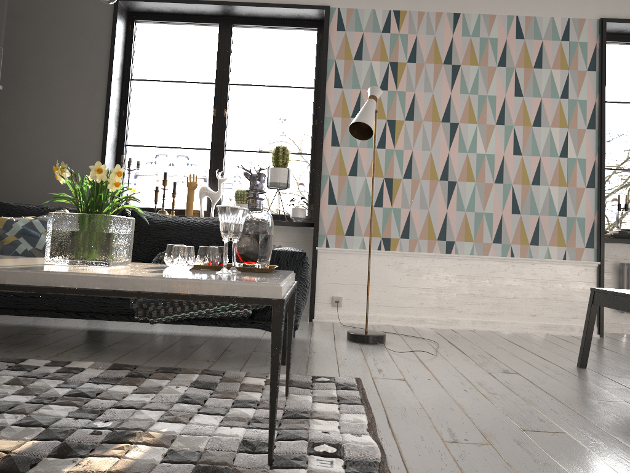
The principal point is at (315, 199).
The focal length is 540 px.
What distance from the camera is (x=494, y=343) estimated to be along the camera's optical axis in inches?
147

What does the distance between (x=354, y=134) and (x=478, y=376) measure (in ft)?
5.40

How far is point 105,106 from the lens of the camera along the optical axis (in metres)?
4.55

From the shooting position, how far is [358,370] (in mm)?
2737

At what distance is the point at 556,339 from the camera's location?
13.4 feet

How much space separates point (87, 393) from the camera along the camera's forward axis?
203cm

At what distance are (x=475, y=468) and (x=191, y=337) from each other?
87.4 inches

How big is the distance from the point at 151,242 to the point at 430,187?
2.30 m

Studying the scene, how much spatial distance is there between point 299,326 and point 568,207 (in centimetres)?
239

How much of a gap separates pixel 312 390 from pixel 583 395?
4.12ft

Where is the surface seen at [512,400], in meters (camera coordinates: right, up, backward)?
(0.84, -0.86, -2.33)

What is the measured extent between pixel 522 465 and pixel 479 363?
1.49 meters

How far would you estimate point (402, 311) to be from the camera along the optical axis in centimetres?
440

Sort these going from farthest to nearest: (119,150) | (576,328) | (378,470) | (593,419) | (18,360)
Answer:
1. (119,150)
2. (576,328)
3. (18,360)
4. (593,419)
5. (378,470)

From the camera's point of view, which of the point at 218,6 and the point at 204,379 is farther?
the point at 218,6

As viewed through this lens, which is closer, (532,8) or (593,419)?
(593,419)

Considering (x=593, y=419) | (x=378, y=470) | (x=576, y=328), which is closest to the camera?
(x=378, y=470)

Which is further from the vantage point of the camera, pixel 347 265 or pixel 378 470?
pixel 347 265

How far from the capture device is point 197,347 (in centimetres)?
311

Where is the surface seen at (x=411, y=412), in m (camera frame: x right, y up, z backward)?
(0.37, -0.81, -2.07)

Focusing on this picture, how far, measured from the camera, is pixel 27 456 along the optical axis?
4.75ft

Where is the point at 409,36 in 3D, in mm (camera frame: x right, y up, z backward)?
(796, 1374, -4588)

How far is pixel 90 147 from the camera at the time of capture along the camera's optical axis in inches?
179
